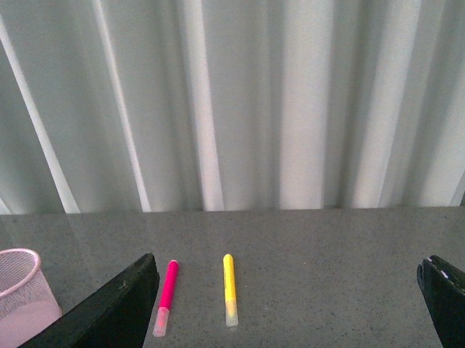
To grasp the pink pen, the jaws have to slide left.
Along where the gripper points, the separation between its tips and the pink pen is 7.9 in.
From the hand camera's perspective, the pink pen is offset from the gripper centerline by 11.2 in down.
